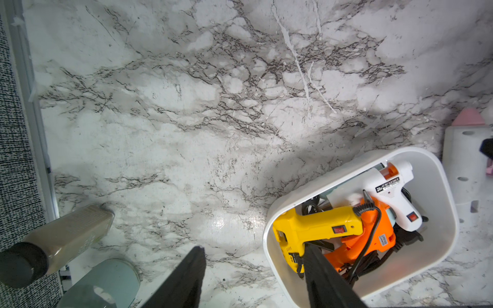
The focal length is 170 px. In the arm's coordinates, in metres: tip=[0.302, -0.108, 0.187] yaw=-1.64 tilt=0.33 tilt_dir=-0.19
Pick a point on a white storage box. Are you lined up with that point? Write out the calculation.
White storage box: at (265, 238)
Where the gripper would land: (247, 173)
Offset right in the picture ≈ 0.021 m
Offset up in the picture ≈ -0.065 m
Picture right, in the arm's axes = (cos(yaw), sin(yaw)) = (cos(-1.64), sin(-1.64)) = (-0.069, -0.998)
Picture up, in the arm's axes = (-sin(yaw), cos(yaw)) = (0.998, -0.069)
Move = offset right × picture right + offset up × picture up = 0.021 × (-0.069, -0.998) + (-0.065) × (0.998, -0.069) = (-0.066, -0.016) m
New position = tip + move = (0.302, -0.108) + (-0.066, -0.016) = (0.236, -0.124) m
Length of the move = √((-0.066)² + (-0.016)²) = 0.068 m
Lined up (within 0.02 m)? 0.068 ≥ 0.02, so no
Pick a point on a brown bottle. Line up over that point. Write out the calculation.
Brown bottle: at (67, 234)
Where the gripper would land: (247, 173)
Offset right in the picture ≈ -0.226 m
Offset up in the picture ≈ -0.055 m
Picture right, in the arm's axes = (cos(yaw), sin(yaw)) = (cos(-1.64), sin(-1.64)) = (-0.069, -0.998)
Picture up, in the arm's axes = (-sin(yaw), cos(yaw)) = (0.998, -0.069)
Move = offset right × picture right + offset up × picture up = -0.226 × (-0.069, -0.998) + (-0.055) × (0.998, -0.069) = (-0.039, 0.229) m
New position = tip + move = (0.302, -0.108) + (-0.039, 0.229) = (0.263, 0.121) m
Length of the move = √((-0.039)² + 0.229²) = 0.232 m
Lined up already (within 0.02 m)? 0.232 ≥ 0.02, so no
